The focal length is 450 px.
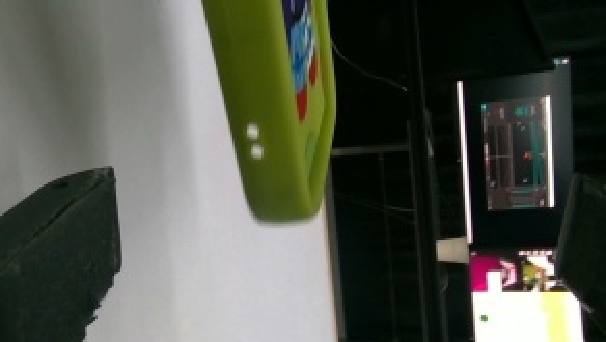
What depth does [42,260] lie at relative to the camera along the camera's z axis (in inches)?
2.45

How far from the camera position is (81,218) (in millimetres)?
73

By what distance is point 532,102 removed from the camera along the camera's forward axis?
4.797 feet

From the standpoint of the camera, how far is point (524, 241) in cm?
154.6

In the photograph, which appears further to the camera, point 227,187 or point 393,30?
point 393,30

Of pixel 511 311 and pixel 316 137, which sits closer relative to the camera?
pixel 316 137

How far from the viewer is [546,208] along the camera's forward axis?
1518 millimetres

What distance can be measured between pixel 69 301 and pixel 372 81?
162.1 cm

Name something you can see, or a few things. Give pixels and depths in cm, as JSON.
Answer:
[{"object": "lit monitor", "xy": [519, 144], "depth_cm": 149.6}, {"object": "case", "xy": [268, 57], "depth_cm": 8.1}]

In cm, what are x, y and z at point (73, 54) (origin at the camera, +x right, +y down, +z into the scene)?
(-7.3, -3.7, 14.0)

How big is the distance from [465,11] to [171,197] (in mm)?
1558

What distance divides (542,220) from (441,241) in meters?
0.467

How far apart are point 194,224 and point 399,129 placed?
1494 mm

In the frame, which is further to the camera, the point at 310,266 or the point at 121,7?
the point at 310,266

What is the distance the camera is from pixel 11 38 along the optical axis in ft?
0.391

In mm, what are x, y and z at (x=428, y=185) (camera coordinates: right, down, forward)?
(324, 36, 1176)

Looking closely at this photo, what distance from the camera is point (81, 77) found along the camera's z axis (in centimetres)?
14.4

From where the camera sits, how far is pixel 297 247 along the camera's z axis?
0.352 m
